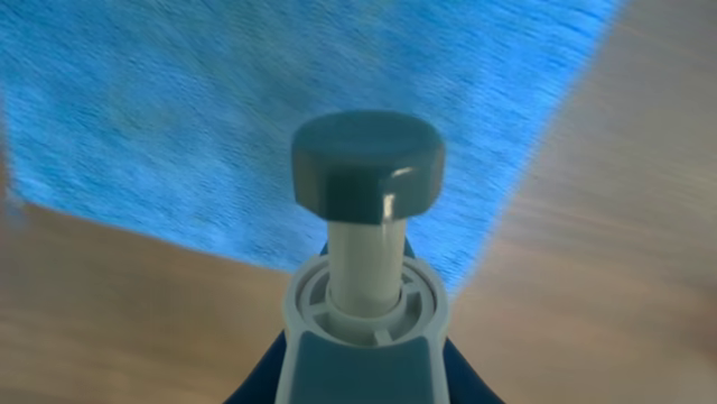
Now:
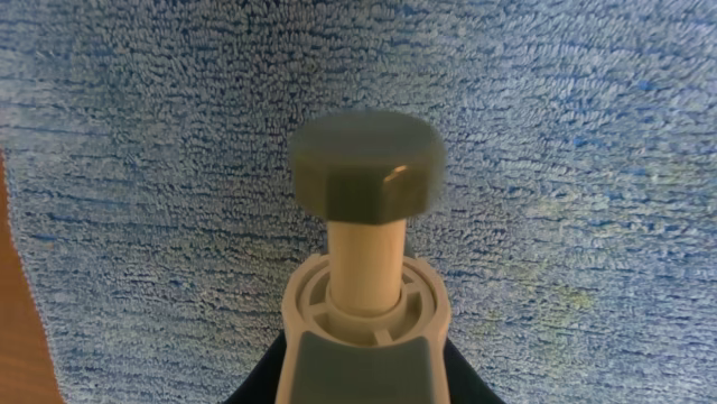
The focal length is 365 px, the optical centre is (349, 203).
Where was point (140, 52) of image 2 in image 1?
out of view
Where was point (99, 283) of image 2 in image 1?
out of view
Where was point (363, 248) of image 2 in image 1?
moved
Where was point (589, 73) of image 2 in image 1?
out of view
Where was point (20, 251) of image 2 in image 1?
out of view
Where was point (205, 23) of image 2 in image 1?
out of view
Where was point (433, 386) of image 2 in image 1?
on the gripper
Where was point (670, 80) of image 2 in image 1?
out of view
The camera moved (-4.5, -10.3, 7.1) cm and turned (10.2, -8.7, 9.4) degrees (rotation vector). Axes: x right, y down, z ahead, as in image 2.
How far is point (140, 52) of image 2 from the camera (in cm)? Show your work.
Match in image 1: out of view, so can't triangulate
Depth ≈ 9.6 cm
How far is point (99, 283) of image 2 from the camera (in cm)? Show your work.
Match in image 1: out of view, so can't triangulate
Depth ≈ 12.2 cm
